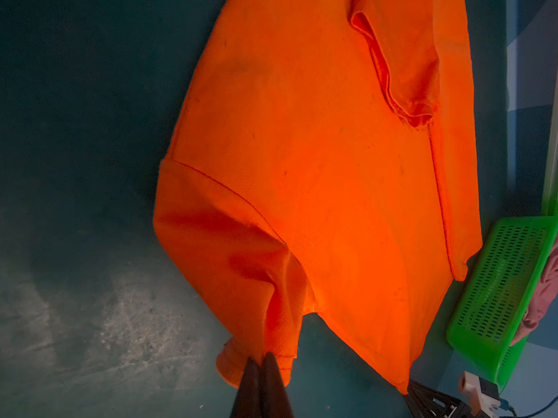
[INFO] pixel (316,392) camera depth (meters): 0.271
[INFO] estimated depth of pixel (238,23) (meters): 0.138
[INFO] pixel (482,66) depth (meters): 0.387
[INFO] pixel (219,124) z-depth (meters): 0.136
[INFO] distance from pixel (316,392) to pixel (219,124) (meters): 0.295
[INFO] camera depth of pixel (414,177) (meters): 0.304
